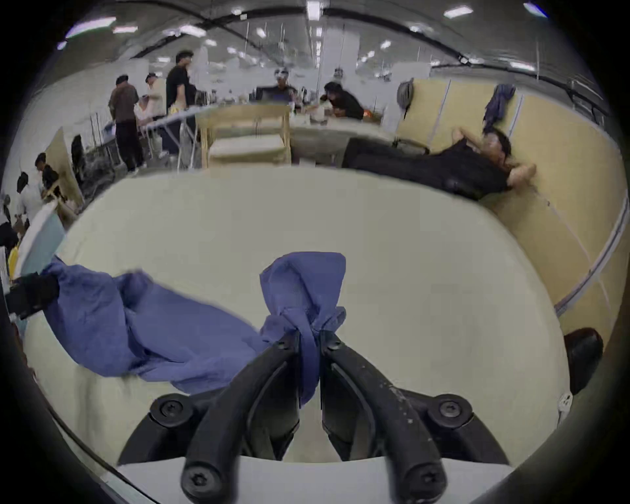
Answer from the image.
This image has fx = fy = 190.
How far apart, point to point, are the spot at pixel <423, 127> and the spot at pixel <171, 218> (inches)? About 99.9 in
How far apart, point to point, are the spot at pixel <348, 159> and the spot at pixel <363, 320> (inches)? About 42.6 in
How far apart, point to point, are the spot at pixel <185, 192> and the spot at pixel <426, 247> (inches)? About 27.6 in
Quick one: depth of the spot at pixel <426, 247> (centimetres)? About 39.4 cm
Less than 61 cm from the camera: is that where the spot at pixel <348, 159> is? No
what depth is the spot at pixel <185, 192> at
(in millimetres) About 473 mm
